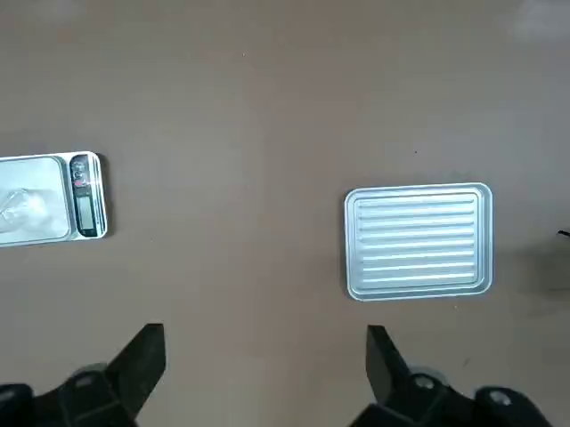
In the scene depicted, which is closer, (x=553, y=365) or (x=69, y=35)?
(x=69, y=35)

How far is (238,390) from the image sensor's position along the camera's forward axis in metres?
0.63

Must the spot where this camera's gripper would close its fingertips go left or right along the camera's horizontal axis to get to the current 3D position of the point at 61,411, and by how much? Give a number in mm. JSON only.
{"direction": "left", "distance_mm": 49}

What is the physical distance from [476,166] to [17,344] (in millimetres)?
877

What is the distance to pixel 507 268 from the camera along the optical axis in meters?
0.62

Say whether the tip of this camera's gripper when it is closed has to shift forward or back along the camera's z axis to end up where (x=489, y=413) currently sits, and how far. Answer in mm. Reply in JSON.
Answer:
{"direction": "back", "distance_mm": 71}

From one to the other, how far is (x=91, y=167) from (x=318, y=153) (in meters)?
0.38

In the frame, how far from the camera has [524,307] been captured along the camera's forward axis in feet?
2.04

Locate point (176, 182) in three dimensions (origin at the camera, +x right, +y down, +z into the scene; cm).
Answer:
(-18.9, -6.2, 59.5)

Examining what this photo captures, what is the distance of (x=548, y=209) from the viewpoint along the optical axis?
0.61 meters

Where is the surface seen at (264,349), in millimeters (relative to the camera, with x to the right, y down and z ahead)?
(-39, 237, 625)

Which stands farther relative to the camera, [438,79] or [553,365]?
[553,365]

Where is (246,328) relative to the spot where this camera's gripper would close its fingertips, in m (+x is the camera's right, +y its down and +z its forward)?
(-0.064, 0.148, 0.465)

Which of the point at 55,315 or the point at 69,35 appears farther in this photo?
the point at 55,315

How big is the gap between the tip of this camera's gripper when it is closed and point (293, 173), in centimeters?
45.8

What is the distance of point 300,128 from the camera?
589 millimetres

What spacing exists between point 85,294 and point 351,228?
0.48 metres

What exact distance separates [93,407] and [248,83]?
57.0 centimetres

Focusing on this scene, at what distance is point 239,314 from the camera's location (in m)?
0.62

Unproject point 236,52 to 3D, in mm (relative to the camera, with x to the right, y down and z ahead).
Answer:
(-84, -279, 575)

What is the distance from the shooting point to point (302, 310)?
61.9 cm

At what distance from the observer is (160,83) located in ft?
1.90

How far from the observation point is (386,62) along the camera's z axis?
1.901ft

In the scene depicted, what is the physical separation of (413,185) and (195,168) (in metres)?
0.38

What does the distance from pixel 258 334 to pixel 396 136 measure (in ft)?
1.39
